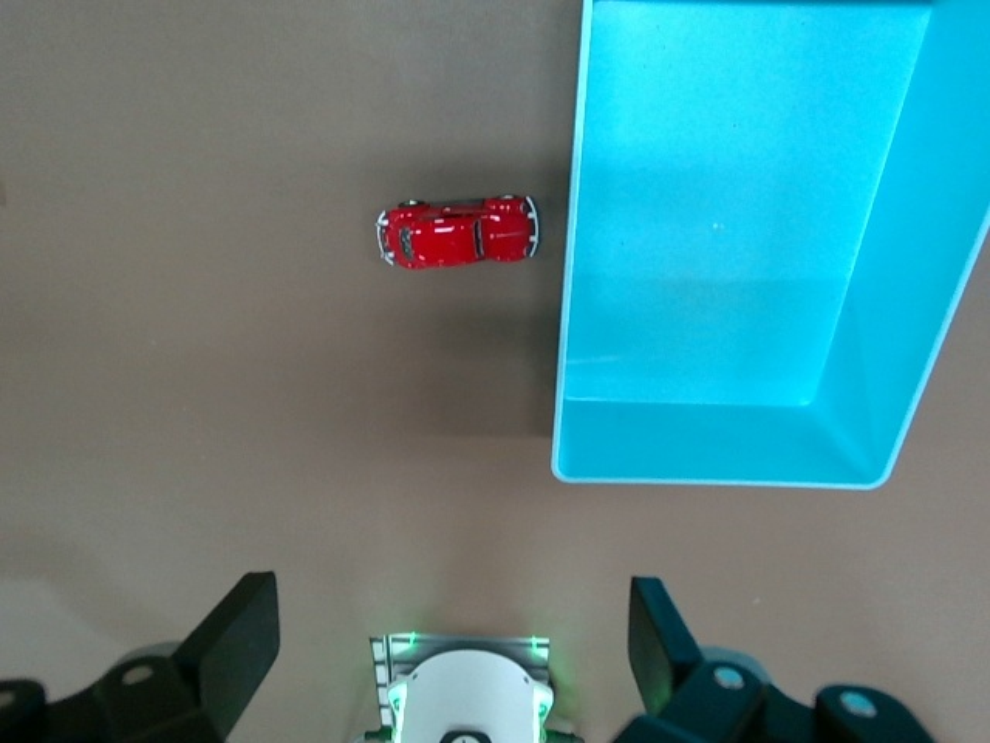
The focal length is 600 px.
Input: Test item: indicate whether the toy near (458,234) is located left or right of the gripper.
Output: left
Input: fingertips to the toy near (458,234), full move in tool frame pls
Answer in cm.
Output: left by 1.4 / up by 12.6 / forward by 26.8
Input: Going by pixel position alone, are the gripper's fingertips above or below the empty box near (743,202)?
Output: below
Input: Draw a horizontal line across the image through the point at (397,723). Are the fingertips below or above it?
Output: above
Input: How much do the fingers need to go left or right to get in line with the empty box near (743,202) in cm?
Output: right by 19.2
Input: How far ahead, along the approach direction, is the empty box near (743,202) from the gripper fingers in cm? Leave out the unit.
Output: 29.0
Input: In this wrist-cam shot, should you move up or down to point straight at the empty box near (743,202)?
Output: up
